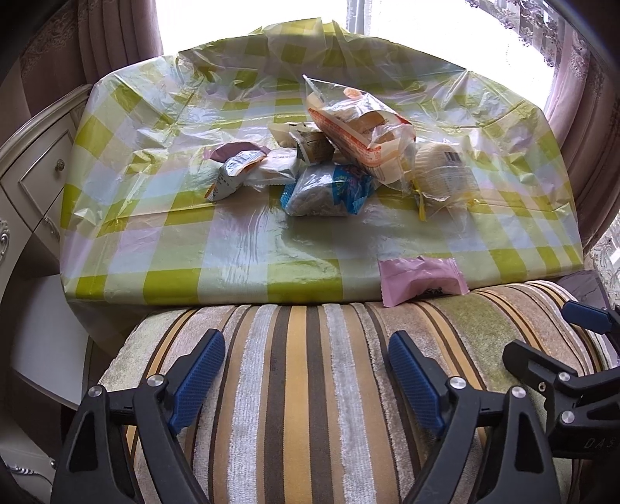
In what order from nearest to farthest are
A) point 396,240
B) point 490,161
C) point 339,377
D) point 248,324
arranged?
point 339,377
point 248,324
point 396,240
point 490,161

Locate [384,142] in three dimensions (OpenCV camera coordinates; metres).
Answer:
(0.058, -0.092, 0.152)

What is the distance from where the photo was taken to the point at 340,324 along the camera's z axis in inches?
5.36

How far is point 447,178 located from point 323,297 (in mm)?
170

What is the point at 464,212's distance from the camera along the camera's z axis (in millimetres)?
226

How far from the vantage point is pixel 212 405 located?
90mm

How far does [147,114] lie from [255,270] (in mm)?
377

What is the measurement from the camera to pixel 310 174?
7.68 inches

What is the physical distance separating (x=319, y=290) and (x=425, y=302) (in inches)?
3.11

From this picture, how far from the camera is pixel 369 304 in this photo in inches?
6.38

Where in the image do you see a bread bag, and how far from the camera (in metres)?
(360,127), 0.162 metres

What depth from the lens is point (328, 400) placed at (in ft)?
0.31

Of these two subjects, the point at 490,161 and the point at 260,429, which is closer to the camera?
the point at 260,429

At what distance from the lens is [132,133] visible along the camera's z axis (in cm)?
26.6

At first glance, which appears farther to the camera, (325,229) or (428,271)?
(325,229)

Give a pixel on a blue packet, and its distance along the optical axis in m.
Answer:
(329, 190), 0.183 m

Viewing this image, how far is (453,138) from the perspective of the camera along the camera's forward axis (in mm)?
345

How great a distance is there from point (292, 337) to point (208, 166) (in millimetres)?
251

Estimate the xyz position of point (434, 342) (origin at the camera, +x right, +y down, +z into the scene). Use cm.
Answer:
(7.2, 4.1, 11.4)
